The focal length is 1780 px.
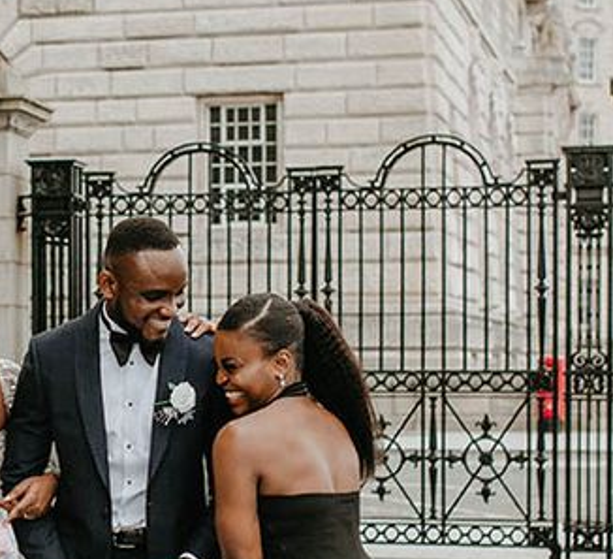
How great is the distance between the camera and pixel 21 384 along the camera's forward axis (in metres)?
5.08

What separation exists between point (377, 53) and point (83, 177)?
16.6 m

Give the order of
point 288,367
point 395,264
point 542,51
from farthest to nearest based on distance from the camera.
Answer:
point 542,51 → point 395,264 → point 288,367

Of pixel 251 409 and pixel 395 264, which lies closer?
pixel 251 409

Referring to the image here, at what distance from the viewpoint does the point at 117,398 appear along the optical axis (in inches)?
198

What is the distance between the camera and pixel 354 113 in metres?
31.0

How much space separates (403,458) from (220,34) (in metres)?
17.7

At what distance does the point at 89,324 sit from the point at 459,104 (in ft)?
98.7

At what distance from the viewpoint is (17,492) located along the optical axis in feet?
16.4

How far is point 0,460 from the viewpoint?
17.1 feet

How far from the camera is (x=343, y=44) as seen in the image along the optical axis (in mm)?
30983

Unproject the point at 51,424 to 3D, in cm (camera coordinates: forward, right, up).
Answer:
(506, -73, -41)

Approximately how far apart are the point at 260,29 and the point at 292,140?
2.01 metres

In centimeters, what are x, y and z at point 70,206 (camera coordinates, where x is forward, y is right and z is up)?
(1456, -193, 60)

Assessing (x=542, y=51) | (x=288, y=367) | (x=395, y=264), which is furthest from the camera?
(x=542, y=51)

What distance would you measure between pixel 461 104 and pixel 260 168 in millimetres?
5501

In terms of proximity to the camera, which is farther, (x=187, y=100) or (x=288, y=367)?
(x=187, y=100)

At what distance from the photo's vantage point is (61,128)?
104ft

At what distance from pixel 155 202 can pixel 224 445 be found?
1152cm

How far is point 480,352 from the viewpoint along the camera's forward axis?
95.4 ft

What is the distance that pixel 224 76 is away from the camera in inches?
1235

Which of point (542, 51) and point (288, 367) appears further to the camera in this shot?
point (542, 51)

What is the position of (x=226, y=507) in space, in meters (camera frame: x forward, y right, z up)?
(4.72, -0.21, -0.60)
